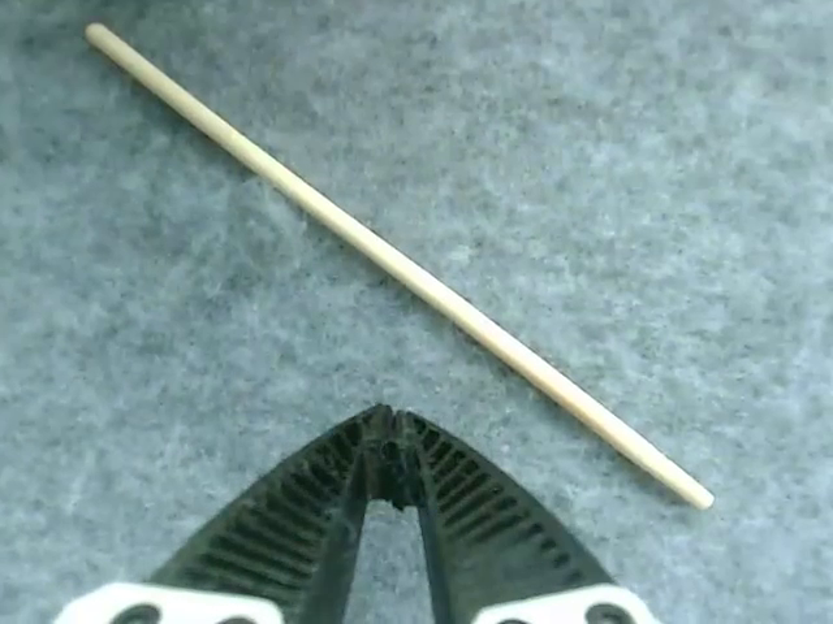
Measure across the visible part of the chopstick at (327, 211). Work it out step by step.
True size ≈ 19.7 cm
Edges: (88, 28), (710, 505)
Apparent size = √((710 − 88)² + (505 − 28)²) = 784 px
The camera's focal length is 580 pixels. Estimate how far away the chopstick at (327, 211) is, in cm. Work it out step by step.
Distance from the camera = focal length × true size ÷ apparent size = 580 × 19.7 ÷ 784 = 14.6 cm
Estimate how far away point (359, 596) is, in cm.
13.2
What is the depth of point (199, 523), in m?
0.137
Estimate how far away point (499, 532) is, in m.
0.090
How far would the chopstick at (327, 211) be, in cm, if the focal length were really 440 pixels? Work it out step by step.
Distance from the camera = focal length × true size ÷ apparent size = 440 × 19.7 ÷ 784 = 11.1 cm
